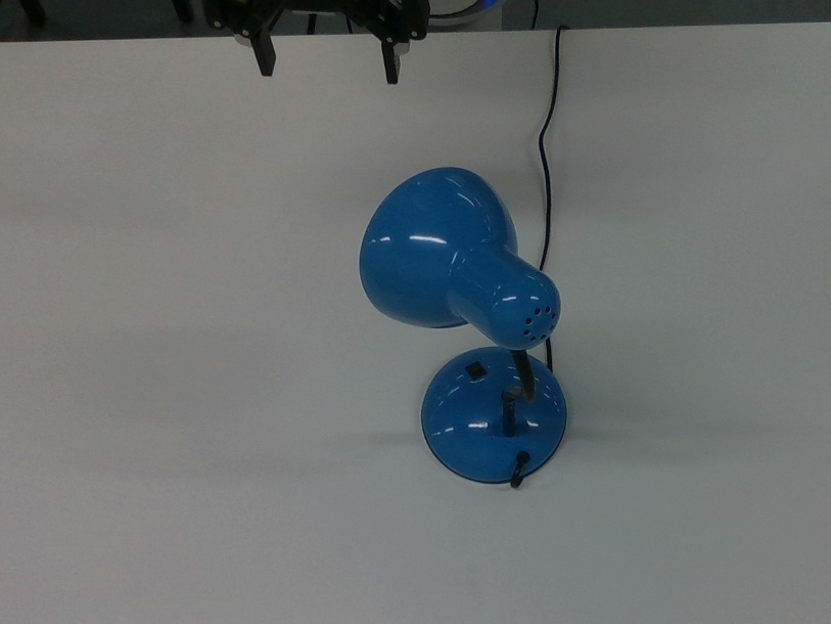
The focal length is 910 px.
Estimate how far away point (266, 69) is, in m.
0.66
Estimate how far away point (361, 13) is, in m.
0.60
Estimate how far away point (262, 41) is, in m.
0.65
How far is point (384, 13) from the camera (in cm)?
63.4
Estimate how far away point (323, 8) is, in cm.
61.0
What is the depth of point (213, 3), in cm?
61.1
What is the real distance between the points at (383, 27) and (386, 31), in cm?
0.4
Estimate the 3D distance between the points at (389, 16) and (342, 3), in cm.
4.2
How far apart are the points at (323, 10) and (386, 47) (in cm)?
4.9
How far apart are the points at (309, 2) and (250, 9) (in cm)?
4.1
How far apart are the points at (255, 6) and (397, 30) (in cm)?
9.4
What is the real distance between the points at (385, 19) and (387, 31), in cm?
0.7
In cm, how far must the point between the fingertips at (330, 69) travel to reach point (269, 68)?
4.4
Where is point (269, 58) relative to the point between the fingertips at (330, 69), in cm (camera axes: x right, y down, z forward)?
-4.3, -0.5, -0.8
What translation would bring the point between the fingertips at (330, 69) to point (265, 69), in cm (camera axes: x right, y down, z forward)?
-4.5, 0.3, -1.0
